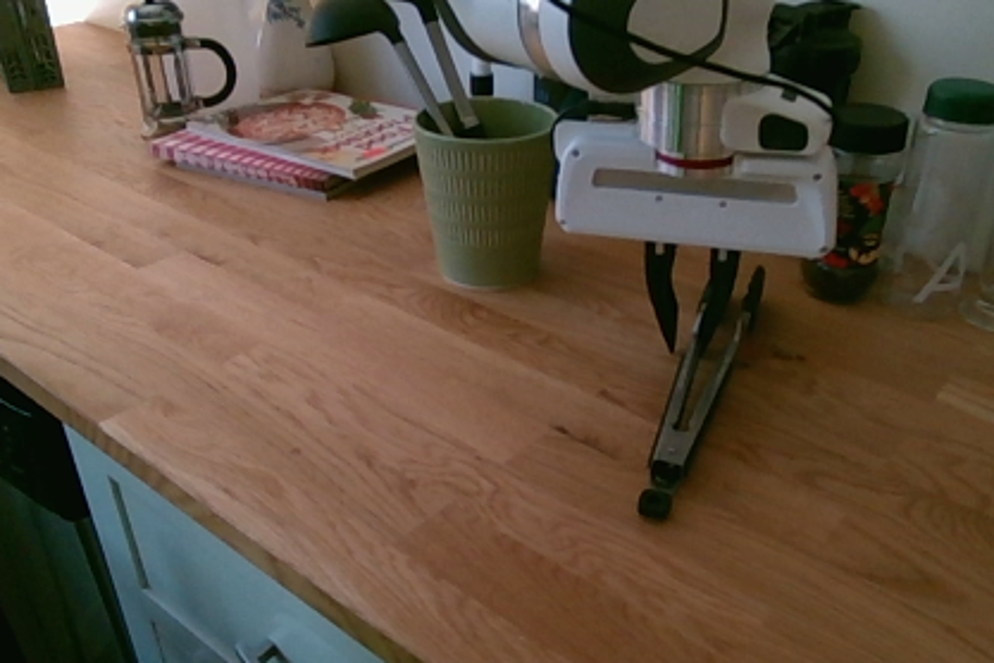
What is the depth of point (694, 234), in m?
0.661
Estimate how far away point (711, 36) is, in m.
0.539
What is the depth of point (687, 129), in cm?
59.9
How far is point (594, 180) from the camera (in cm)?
66.9
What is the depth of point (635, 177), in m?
0.658
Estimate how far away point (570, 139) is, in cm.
66.5
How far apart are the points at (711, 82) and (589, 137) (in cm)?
10.3
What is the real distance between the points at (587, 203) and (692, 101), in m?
0.118
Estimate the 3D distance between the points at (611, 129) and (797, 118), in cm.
13.0
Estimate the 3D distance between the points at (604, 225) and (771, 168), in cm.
12.8
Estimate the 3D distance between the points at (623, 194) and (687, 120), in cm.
8.5
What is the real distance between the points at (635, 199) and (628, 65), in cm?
15.6
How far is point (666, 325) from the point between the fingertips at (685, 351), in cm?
3.2
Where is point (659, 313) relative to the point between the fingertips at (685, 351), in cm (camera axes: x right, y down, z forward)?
-2.3, -2.9, -2.1
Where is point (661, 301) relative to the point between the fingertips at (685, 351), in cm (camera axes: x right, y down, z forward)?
-2.2, -3.8, -2.7
